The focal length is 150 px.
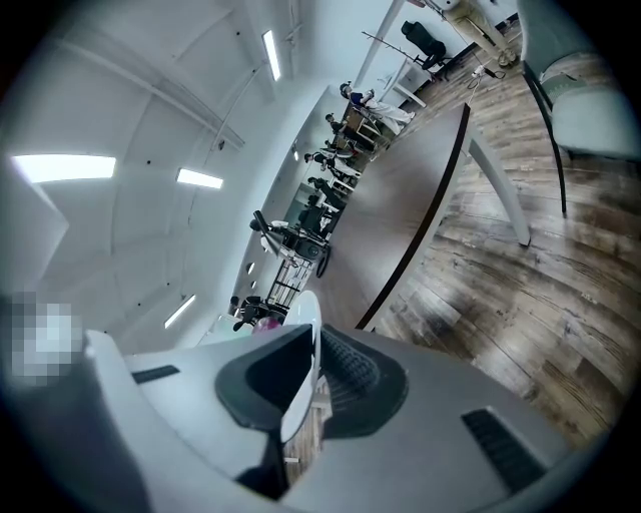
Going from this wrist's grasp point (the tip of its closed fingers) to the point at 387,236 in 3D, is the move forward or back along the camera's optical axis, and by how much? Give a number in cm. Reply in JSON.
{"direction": "forward", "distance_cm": 29.4}

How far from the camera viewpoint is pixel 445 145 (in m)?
0.271

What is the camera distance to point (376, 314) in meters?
0.346

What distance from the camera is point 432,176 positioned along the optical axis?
295 mm

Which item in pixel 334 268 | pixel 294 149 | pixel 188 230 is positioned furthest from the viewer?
pixel 294 149

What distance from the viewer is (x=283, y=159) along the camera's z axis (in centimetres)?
363.0

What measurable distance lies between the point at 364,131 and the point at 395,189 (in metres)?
4.617

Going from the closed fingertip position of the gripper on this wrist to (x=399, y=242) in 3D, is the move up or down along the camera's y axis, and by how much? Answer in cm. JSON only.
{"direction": "up", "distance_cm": 7.7}

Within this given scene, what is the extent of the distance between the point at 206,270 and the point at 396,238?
198.80 inches

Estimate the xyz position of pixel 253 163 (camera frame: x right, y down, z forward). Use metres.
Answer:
(-1.753, -2.378, 3.526)

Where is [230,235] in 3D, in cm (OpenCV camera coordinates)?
(-249.9, -48.0, 390.7)

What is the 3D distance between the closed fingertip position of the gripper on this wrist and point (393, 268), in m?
0.277

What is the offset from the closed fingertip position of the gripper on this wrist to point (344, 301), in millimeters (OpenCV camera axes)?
(86, 103, 369)

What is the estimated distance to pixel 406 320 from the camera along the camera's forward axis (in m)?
0.999

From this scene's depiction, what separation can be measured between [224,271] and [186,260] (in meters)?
1.179

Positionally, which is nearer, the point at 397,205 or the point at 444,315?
the point at 397,205

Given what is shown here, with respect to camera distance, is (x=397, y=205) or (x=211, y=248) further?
(x=211, y=248)

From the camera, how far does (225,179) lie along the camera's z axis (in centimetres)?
345.4

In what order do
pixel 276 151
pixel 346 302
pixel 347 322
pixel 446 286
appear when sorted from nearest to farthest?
pixel 347 322 < pixel 346 302 < pixel 446 286 < pixel 276 151

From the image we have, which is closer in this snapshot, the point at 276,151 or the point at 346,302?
the point at 346,302

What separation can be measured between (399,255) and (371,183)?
0.546m

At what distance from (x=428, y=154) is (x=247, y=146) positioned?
14.865 feet

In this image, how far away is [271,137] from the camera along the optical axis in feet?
11.108

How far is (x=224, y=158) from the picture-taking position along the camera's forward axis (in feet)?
10.014

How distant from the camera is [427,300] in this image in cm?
90.5

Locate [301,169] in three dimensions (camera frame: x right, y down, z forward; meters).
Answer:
(-0.554, -2.597, 4.379)

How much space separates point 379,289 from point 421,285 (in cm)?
93.6
